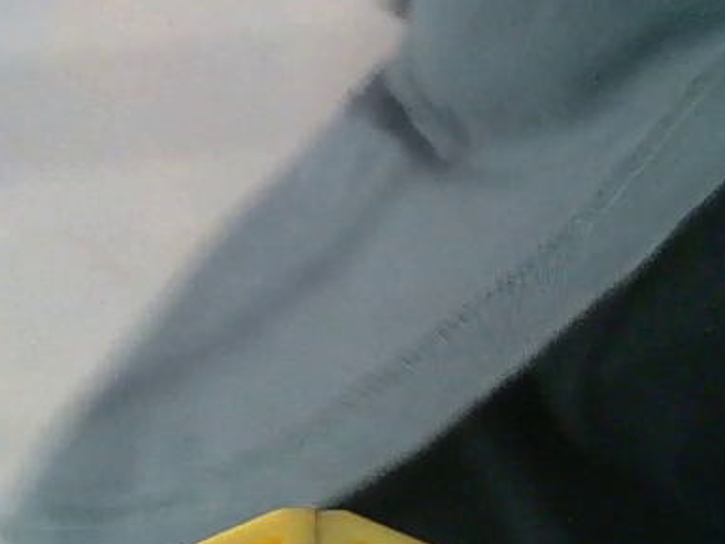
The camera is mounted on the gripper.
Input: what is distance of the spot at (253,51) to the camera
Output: Roughly 33.7 centimetres.
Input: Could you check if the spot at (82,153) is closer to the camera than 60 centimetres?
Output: Yes.
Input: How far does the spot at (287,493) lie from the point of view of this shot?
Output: Roughly 20.6 centimetres.
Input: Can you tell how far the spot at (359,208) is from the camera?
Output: Roughly 27.4 centimetres.
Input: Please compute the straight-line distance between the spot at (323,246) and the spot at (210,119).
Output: Roughly 8.5 centimetres.
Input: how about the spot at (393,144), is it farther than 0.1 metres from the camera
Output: Yes.
